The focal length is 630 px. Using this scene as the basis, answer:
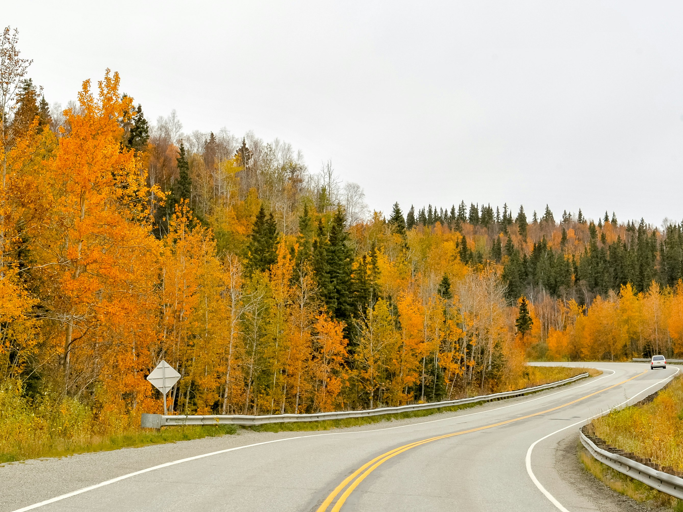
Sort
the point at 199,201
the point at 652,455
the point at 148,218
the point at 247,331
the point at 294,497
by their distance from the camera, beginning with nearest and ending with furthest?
the point at 294,497
the point at 652,455
the point at 148,218
the point at 247,331
the point at 199,201

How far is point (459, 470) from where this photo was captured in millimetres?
15019

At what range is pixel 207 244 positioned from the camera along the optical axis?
138ft

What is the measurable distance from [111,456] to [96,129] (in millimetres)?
11477

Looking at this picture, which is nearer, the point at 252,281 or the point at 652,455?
the point at 652,455

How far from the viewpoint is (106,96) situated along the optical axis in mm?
20945

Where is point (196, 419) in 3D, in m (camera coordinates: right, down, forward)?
(-4.98, 5.59, 21.32)

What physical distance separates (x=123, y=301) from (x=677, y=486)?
17516 millimetres

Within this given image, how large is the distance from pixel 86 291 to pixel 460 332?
41.7 metres

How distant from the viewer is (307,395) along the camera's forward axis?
47.0 meters

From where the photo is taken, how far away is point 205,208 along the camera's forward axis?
244 ft

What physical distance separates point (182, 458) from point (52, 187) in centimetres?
1589

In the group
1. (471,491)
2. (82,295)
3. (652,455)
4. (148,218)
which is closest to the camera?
(471,491)

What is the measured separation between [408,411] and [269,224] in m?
29.1

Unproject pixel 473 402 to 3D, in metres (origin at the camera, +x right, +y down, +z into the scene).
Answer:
(8.58, 9.62, 42.29)

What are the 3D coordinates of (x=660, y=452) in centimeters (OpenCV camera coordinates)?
(686, 425, 1416)

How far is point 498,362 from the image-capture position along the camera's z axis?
204 ft

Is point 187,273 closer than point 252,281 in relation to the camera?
Yes

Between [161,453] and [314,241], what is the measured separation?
50.7 m

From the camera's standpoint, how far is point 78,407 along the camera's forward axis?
18.1m

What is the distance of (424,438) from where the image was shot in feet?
77.4

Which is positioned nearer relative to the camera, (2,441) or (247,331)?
(2,441)

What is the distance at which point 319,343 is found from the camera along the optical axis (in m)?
48.4
